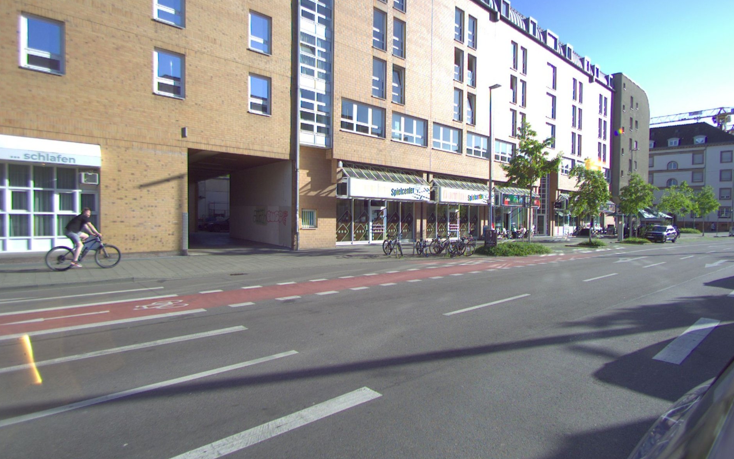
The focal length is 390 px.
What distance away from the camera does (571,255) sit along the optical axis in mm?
19422

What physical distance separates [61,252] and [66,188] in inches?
141

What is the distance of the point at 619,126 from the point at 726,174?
3715cm

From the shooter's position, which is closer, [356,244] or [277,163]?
[277,163]

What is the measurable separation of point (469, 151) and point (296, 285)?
26145 mm

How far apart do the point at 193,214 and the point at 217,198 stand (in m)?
7.01

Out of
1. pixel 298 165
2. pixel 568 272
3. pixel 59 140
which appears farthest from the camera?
pixel 298 165

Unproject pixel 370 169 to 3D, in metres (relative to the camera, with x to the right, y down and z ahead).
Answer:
(0.23, -3.45, 22.84)

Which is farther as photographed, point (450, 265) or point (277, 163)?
point (277, 163)

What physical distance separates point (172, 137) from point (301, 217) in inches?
281

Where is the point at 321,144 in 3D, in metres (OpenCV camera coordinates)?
(-2.39, -4.32, 20.24)

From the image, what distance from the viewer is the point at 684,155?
236 feet

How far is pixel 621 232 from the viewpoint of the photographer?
36.1m

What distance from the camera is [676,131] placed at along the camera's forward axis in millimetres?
74914

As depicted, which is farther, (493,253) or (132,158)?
(493,253)

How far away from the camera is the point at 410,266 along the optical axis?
546 inches

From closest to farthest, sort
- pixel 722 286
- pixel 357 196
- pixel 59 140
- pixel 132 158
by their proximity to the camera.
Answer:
pixel 722 286 < pixel 59 140 < pixel 132 158 < pixel 357 196

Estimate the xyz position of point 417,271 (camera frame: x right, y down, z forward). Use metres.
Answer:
(1.63, 1.29, 12.39)

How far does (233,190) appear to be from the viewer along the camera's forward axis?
25.0 meters

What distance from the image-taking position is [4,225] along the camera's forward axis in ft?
41.1

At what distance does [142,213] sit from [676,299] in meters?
16.5

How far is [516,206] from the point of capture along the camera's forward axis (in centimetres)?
3759

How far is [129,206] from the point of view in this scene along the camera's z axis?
14.5 metres
